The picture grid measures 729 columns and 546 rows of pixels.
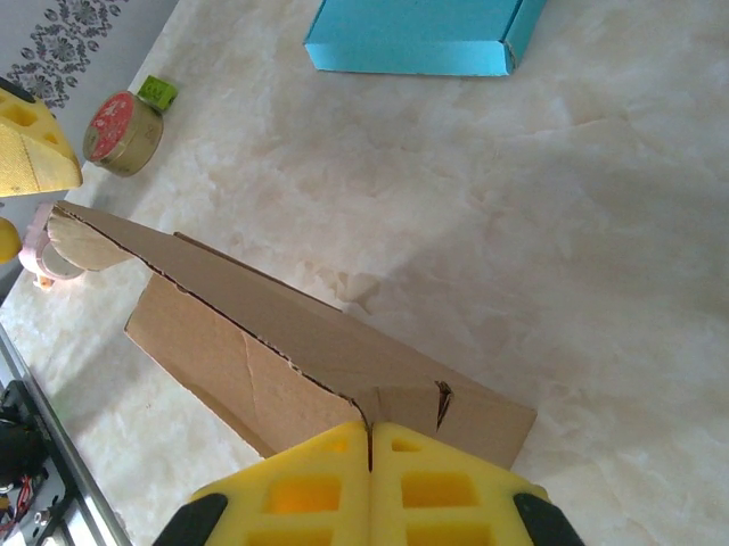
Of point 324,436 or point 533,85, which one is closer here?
point 324,436

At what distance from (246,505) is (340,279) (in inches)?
11.20

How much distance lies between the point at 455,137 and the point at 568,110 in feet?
0.256

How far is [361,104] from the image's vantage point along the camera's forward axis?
0.390 m

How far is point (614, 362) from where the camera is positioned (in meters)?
0.238

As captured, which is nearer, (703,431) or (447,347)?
(703,431)

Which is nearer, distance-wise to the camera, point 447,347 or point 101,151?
point 447,347

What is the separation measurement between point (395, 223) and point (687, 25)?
0.715 ft

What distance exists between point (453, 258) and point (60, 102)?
638 mm

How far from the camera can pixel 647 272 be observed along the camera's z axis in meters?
0.243

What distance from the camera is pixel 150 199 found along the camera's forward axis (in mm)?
511

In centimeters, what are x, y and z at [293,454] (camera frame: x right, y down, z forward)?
(-1.2, 3.0, 7.6)

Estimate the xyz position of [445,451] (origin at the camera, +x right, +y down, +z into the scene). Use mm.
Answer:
(14, 30, 77)

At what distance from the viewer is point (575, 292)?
0.258 metres

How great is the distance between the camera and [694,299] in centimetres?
22.9

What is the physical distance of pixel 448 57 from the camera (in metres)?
0.334

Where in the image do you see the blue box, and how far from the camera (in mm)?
(423, 34), 337 mm

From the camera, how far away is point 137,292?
1.538 ft
